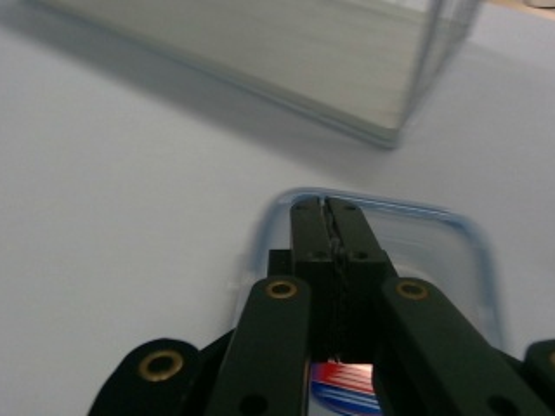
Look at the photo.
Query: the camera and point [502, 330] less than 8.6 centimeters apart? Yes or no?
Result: No.
